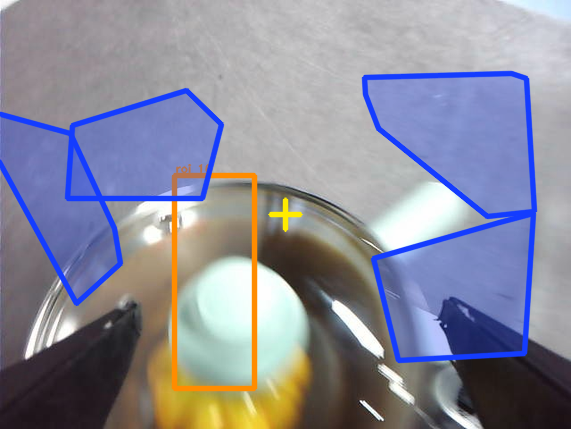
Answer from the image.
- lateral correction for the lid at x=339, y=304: right
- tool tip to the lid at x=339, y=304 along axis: 62 mm
